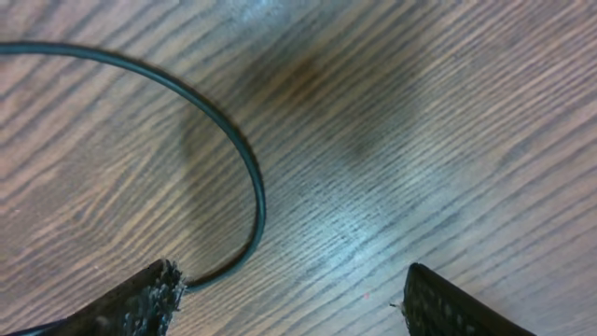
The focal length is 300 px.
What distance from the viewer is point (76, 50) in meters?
0.11

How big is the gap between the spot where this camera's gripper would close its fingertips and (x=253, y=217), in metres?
0.05

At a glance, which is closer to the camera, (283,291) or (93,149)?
(93,149)

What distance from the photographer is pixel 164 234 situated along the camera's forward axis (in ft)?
0.47

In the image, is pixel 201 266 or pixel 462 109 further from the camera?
pixel 201 266

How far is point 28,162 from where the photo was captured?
0.420ft

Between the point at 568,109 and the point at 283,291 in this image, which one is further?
the point at 283,291

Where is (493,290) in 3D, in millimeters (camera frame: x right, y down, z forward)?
(104, 65, 158)

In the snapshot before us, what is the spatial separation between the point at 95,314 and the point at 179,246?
3.32 inches

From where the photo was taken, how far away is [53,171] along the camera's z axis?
0.13 metres

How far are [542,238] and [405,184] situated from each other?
77 mm

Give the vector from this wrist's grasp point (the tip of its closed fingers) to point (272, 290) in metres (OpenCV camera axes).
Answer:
(-0.012, 0.029, 0.061)

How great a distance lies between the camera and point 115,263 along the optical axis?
5.86 inches

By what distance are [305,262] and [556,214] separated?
4.74 inches

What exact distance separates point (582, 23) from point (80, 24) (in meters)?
0.18

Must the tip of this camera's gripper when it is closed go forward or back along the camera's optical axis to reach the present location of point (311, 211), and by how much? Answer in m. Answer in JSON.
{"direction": "forward", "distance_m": 0.043}

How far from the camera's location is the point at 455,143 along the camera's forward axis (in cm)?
12.6

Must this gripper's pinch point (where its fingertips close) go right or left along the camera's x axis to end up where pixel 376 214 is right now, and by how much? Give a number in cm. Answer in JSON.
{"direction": "right", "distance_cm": 3.7}

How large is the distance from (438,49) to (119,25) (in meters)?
0.12

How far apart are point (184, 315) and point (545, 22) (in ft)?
0.68

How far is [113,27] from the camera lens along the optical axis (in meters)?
0.11

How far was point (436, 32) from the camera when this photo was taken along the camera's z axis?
0.360 feet

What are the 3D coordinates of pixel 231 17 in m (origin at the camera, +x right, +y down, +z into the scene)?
(-0.023, -0.053, 0.108)

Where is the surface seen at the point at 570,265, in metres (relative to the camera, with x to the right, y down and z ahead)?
(0.139, 0.050, 0.152)

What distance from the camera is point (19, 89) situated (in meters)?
0.12
